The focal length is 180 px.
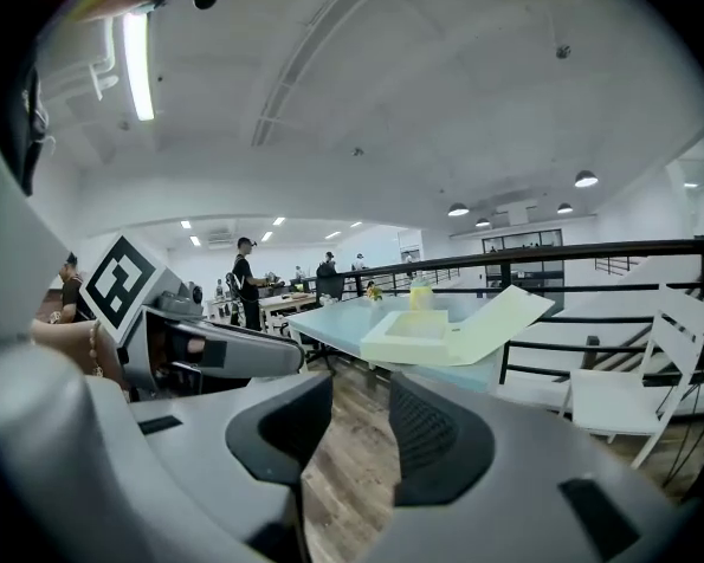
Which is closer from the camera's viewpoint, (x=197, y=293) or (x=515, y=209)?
(x=197, y=293)

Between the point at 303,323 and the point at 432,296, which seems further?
the point at 303,323

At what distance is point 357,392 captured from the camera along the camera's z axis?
139.5 centimetres

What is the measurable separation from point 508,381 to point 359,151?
343.5 cm

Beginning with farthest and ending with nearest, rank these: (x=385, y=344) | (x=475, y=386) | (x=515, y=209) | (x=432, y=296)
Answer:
1. (x=515, y=209)
2. (x=432, y=296)
3. (x=385, y=344)
4. (x=475, y=386)

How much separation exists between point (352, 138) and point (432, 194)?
315.0cm

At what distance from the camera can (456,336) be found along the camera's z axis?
20.29 inches

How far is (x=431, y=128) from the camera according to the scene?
2.571 metres

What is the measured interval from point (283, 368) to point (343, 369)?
1.901m

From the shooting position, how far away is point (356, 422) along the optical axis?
1.038 m

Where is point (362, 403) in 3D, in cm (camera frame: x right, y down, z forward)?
(7.5, 96.4, 123.3)

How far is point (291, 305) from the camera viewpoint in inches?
89.29

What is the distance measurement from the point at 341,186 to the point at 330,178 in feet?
0.903

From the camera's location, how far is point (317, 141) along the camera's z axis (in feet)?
9.244

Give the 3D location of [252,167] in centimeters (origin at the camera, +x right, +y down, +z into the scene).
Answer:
(-166.9, -190.1, 249.9)

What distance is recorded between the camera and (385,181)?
3928 mm

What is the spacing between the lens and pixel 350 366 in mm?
1853

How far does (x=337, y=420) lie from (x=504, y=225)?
7410mm

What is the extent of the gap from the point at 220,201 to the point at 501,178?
21.476ft

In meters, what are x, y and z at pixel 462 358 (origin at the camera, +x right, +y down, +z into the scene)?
(0.272, 0.193, 0.375)

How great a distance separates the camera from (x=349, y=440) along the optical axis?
0.890m

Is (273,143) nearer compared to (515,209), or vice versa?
(273,143)

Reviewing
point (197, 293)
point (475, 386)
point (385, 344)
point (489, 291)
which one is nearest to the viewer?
point (197, 293)
